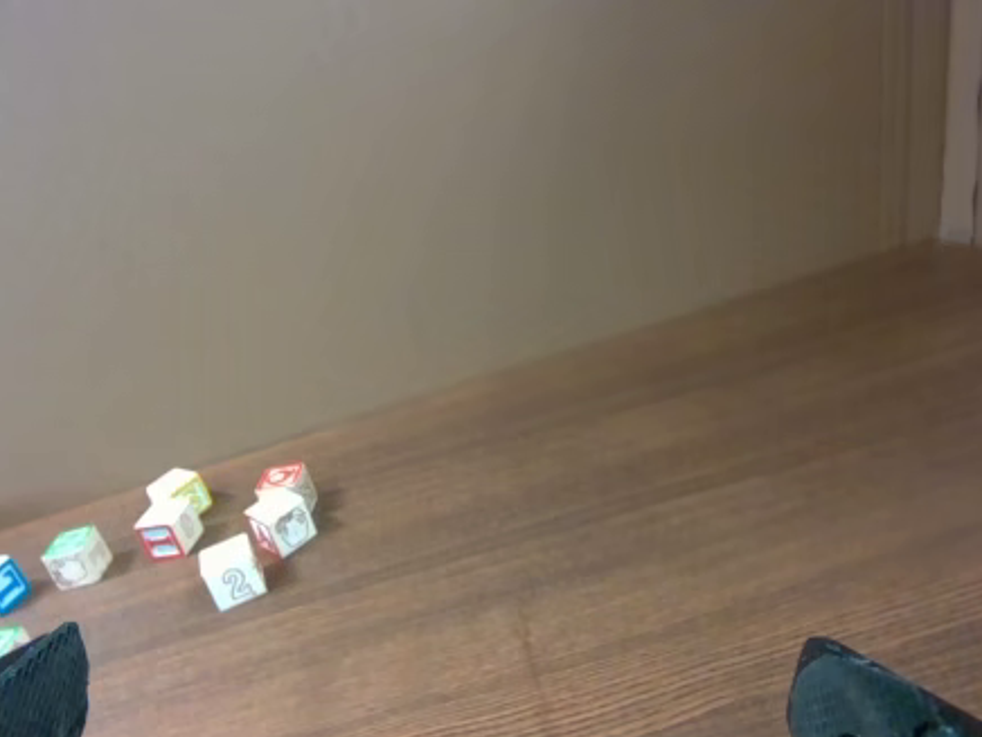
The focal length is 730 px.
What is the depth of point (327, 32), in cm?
51.3
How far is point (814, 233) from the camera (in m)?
0.636
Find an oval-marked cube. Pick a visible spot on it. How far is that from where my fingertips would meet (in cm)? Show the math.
Where the fingertips would meet: pixel (437, 672), depth ≈ 9.5 cm
Oval-marked cube: pixel (77, 553), depth ≈ 50.2 cm
Forward = object depth - fingertip depth = 50.2 - 9.5 = 40.7 cm
Right of the fingertips ≈ -24.9 cm
Down from the fingertips ≈ 6.8 cm
Distance = √(forward² + right² + down²) = √(40.7² + (-24.9)² + 6.8²) = 48.2 cm
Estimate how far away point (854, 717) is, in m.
0.081
